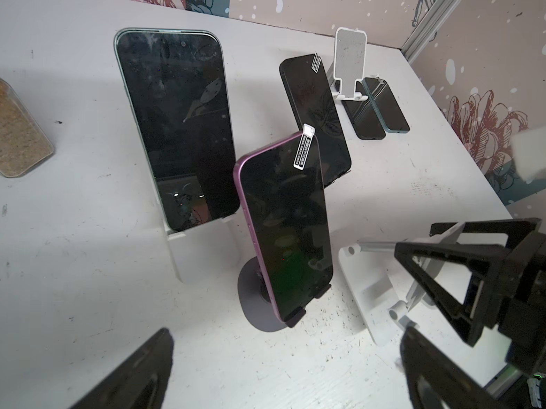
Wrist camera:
Q: Would you be wrong to say the empty white folding phone stand at pixel (364, 289) is in neither the centre nor the right of the picture?
A: Yes.
Q: In image coordinates where x increases rightward, what sign, negative or positive, does the horizontal displacement from the black phone at pixel (314, 116) to the green-edged phone at pixel (176, 126) have?
A: Negative.
Q: If the empty white folding phone stand at pixel (364, 289) swapped spots with whatever lies at the centre of the frame, would the centre item head left or right?
A: Right.
Q: Relative to the black phone at pixel (314, 116), does the small white printed label at pixel (304, 146) belong to the foreground or the background of the shot?
A: The foreground.
